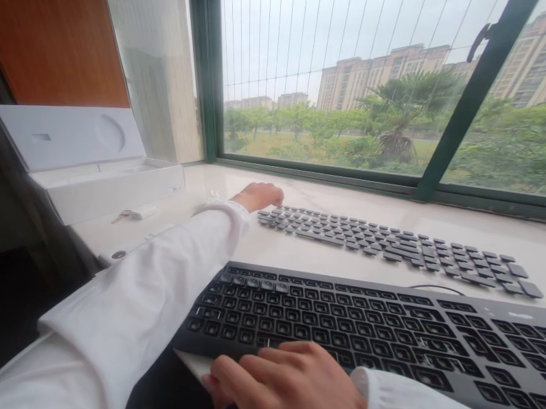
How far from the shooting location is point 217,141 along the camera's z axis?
108.7 cm

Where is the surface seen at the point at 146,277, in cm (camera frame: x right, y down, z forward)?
(-11.8, 9.0, 18.6)

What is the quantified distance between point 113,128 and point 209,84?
559 millimetres

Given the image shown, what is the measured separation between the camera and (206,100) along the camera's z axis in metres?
0.938

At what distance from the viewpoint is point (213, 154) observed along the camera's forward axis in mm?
1108

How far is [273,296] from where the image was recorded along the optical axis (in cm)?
29.4

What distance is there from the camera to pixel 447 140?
611 millimetres

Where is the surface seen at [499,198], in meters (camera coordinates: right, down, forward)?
(0.571, -0.028, 0.667)

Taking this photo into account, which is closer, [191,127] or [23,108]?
[23,108]

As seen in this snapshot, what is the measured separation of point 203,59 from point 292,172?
2.529 feet

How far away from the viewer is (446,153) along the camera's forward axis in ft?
2.062

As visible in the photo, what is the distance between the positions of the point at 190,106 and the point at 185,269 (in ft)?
5.679

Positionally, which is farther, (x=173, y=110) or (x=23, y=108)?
(x=173, y=110)

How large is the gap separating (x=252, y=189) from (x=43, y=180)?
62.8 centimetres

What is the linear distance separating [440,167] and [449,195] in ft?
0.375

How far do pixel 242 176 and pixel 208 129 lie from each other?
0.370m

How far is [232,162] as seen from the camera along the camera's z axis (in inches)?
43.10

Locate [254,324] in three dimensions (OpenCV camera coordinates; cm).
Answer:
(-2.4, 17.9, 25.6)

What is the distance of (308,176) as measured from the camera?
0.931 metres

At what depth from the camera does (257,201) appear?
421 millimetres
